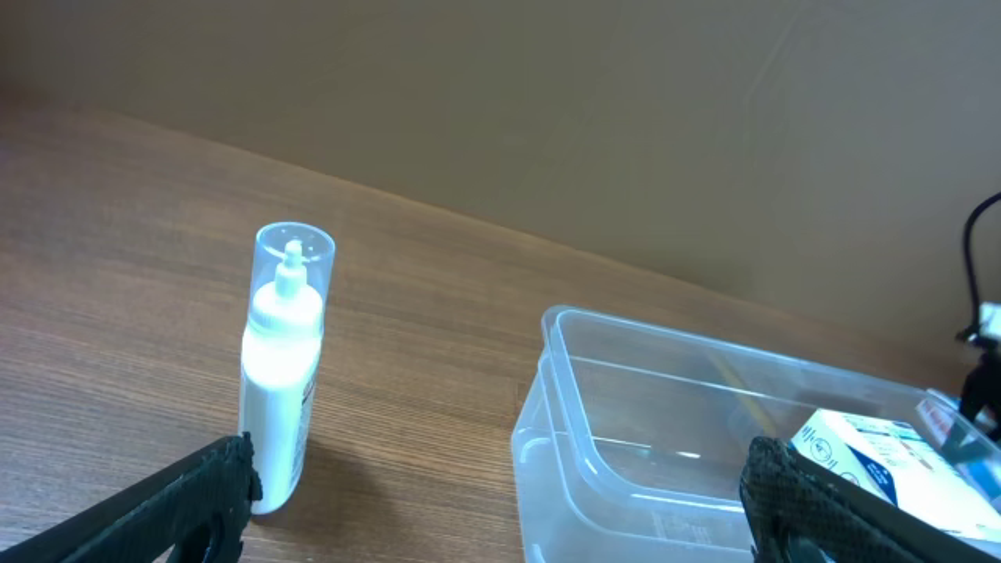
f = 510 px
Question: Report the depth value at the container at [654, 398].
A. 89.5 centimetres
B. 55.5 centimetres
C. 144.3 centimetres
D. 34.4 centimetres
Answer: D

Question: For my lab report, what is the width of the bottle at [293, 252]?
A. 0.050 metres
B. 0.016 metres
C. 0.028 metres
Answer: C

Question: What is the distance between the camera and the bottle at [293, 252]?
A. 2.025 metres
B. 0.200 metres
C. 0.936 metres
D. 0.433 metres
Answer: B

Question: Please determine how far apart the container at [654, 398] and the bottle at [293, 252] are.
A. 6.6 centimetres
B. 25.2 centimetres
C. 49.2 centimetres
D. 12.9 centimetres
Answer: B

